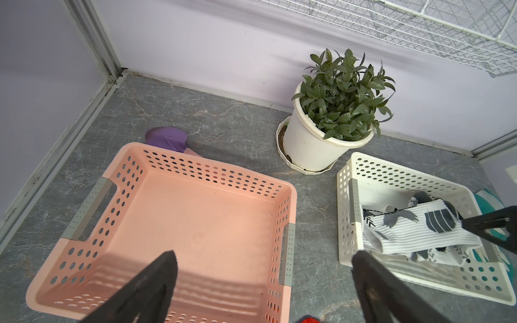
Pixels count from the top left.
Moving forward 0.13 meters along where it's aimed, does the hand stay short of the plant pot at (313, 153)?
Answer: Yes
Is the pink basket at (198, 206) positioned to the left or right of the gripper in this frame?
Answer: Left
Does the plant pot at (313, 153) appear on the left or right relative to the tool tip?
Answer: Right
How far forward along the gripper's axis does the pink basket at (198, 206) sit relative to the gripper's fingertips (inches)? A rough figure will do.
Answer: 8 inches
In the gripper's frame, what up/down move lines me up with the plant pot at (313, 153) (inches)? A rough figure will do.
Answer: Down 3 inches
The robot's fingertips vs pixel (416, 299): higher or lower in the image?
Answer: Higher
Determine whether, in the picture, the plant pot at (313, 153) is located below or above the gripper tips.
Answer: Above
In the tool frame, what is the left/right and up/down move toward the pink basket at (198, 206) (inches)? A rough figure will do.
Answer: Left 5 inches and down 6 inches
